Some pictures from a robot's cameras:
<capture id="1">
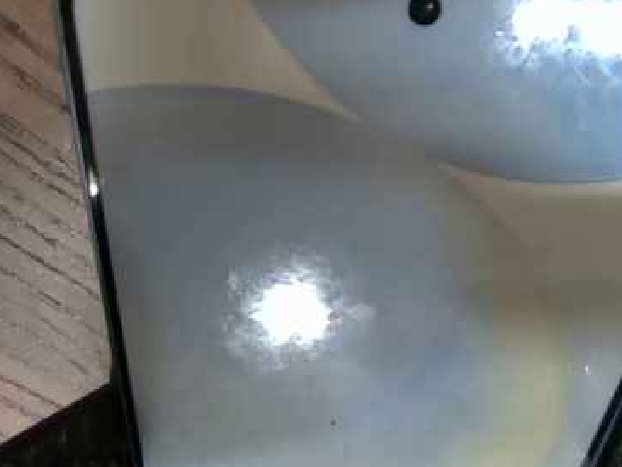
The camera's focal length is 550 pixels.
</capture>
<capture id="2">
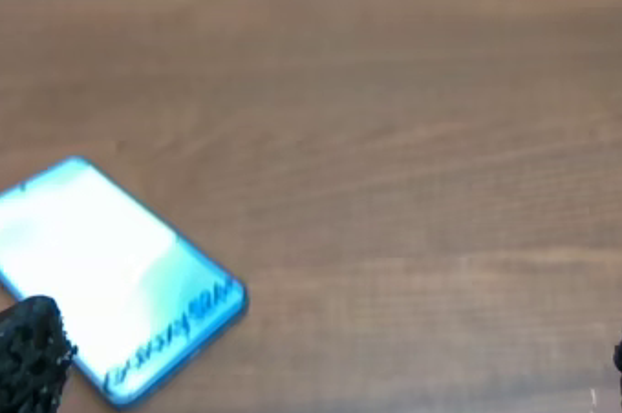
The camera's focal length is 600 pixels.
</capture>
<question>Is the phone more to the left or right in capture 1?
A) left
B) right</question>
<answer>B) right</answer>
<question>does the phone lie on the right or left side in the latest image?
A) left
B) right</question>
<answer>A) left</answer>
